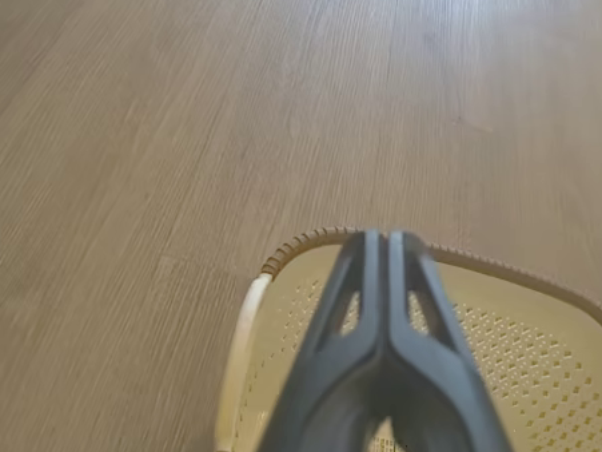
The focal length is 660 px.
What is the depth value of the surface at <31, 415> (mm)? Looks like 520 mm.
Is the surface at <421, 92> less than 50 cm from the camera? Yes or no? No
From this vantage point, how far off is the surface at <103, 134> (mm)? Roughly 691 mm.
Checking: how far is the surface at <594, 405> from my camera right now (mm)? The camera is 500 mm from the surface at <594, 405>.
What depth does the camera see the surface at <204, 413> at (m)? That's 0.544 m.
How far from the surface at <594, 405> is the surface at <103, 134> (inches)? About 20.6 in apart.
